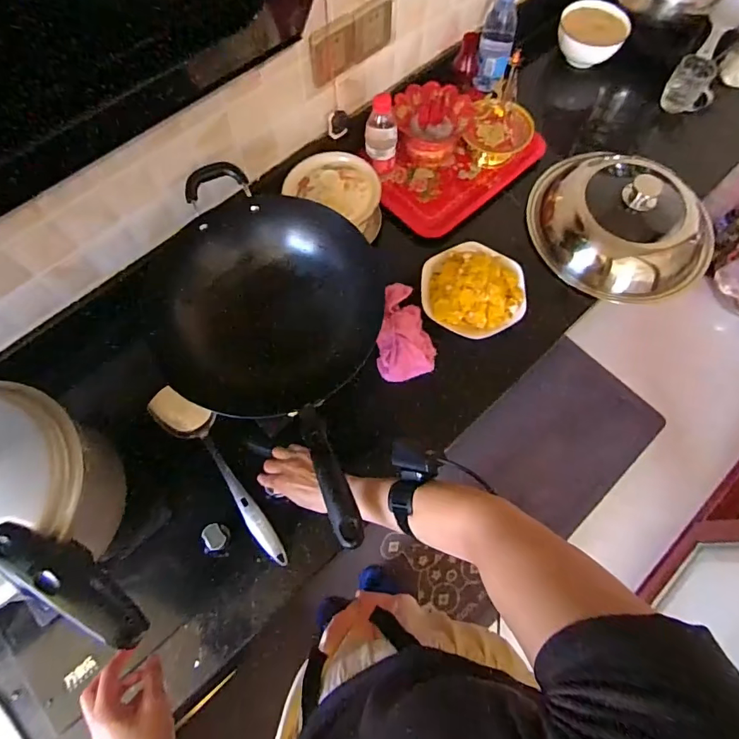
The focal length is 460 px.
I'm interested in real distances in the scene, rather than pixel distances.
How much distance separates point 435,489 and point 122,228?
25.34 inches

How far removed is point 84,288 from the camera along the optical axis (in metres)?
0.789

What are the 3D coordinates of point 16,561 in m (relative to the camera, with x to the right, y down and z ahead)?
(-0.365, 0.199, 0.480)

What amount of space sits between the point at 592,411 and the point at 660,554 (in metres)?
0.518

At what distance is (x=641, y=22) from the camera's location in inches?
45.03

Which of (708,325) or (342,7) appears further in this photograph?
(708,325)

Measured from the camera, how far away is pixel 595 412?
5.623 feet

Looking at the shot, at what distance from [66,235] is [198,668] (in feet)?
2.157

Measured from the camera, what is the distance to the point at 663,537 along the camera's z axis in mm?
1594

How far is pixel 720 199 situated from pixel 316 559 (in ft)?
7.945

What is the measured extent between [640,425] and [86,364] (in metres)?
1.681

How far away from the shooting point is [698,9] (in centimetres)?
106.9

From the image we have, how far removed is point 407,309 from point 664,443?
128.7 cm

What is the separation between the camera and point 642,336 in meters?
1.900

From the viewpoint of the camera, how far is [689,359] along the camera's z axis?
185.6 cm

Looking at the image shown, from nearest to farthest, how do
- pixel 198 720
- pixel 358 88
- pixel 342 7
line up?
pixel 198 720, pixel 342 7, pixel 358 88

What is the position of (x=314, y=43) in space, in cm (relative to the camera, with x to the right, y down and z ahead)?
(-8.8, -52.3, 74.4)

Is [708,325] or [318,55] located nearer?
[318,55]

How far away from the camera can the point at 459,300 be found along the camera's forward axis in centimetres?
83.0

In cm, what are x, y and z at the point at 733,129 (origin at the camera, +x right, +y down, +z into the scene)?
(126.7, -83.4, 161.5)

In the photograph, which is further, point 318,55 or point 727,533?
point 727,533

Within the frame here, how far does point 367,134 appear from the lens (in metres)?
0.897

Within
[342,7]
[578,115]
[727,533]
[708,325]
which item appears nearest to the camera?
[342,7]
